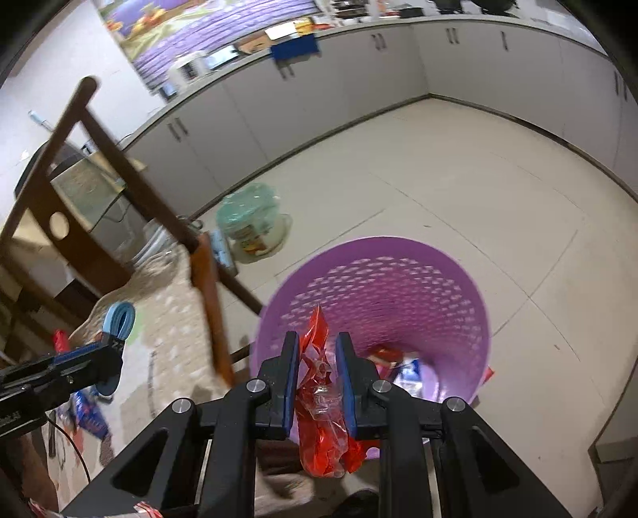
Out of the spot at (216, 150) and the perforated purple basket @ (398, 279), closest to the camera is the perforated purple basket @ (398, 279).
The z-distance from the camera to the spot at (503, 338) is 47.0 cm.
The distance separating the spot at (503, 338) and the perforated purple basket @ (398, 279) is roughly 44.8 cm.
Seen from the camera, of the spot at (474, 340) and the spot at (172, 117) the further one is the spot at (172, 117).
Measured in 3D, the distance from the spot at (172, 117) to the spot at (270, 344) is 148.8 cm.
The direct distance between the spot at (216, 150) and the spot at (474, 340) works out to 158.9 cm.
